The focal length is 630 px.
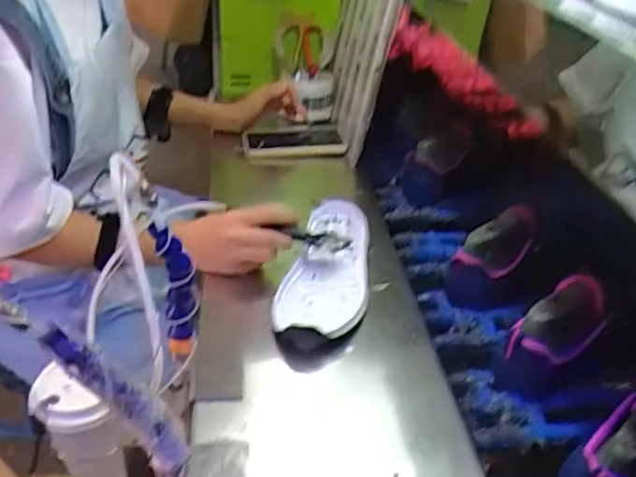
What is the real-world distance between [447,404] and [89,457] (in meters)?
0.362

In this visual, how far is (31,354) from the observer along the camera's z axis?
796 millimetres

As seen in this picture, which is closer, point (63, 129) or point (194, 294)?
point (194, 294)

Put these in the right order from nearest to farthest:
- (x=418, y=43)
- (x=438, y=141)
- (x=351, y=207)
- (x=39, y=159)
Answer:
(x=39, y=159), (x=351, y=207), (x=438, y=141), (x=418, y=43)

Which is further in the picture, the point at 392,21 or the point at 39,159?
the point at 392,21

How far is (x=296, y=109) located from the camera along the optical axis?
110.0 cm

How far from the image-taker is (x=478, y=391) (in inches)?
25.85

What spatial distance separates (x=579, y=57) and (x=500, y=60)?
0.151m

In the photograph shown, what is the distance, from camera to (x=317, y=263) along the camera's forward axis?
75.0 cm

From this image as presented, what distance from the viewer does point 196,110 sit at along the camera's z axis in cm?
115.3

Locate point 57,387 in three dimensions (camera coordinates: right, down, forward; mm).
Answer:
(-247, 141, 592)

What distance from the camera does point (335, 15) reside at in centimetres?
125.5

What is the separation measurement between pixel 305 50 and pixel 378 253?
0.637 meters

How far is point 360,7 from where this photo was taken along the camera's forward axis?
3.447 feet

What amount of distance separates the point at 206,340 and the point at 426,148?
490 mm

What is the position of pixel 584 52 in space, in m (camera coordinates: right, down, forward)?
(0.528, -0.369, 1.243)

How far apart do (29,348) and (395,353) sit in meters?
0.463

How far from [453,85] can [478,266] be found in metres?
0.907

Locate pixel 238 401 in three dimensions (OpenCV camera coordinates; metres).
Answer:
(-0.072, 0.149, 0.573)

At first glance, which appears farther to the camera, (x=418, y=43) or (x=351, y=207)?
(x=418, y=43)

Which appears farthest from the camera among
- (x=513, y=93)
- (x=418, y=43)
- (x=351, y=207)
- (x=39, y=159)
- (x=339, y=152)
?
(x=418, y=43)

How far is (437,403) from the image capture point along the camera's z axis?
0.618 m

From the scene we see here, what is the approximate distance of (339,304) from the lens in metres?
0.735
